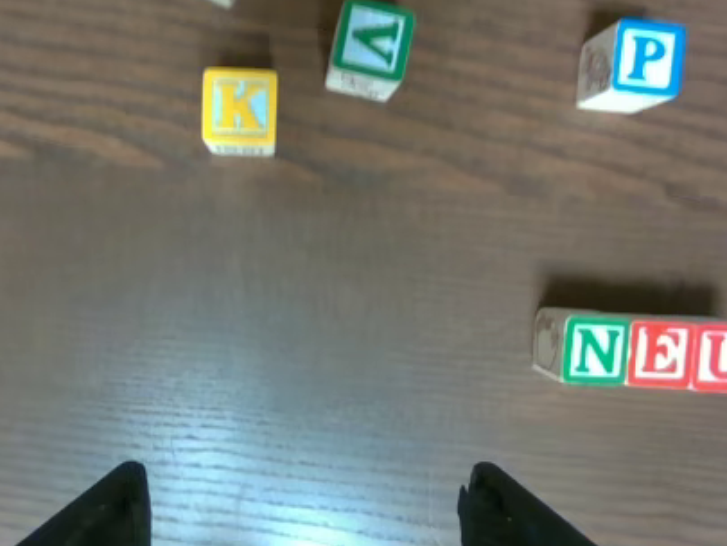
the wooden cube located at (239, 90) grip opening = 2.9 centimeters
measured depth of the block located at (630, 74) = 24.6 centimeters
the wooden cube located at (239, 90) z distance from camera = 23.8 centimeters
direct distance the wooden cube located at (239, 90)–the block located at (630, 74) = 16.6 centimeters
